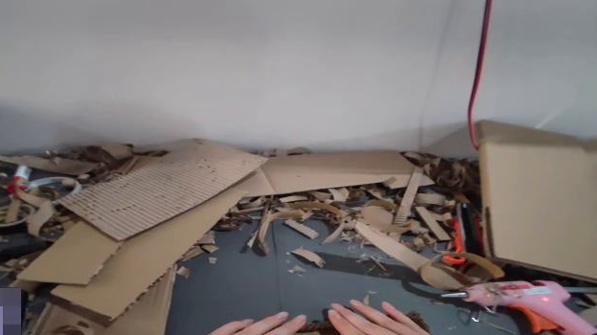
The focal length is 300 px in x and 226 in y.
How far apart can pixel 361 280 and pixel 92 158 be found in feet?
1.575

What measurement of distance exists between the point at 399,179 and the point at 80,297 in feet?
1.535

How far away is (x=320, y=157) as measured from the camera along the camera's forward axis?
0.550 meters

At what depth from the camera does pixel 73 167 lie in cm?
46.4

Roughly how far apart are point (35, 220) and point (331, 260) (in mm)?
362

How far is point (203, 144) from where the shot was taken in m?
0.518

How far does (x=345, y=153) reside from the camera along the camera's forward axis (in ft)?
1.888

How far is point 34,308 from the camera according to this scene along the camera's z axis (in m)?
0.228

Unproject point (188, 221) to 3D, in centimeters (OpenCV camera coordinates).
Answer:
(-13.1, 8.2, 34.4)

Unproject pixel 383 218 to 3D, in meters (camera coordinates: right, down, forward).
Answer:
(0.114, 0.091, 0.414)

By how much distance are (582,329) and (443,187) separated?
296 millimetres

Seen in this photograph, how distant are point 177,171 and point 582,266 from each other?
516 mm

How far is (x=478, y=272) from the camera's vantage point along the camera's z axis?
1.106ft

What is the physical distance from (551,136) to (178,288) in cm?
61.4

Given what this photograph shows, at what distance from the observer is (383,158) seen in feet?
1.868

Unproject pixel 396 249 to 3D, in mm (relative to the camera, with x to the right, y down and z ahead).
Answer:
(106, 115, 317)

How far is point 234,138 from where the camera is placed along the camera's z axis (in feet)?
1.805

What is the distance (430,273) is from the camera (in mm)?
311
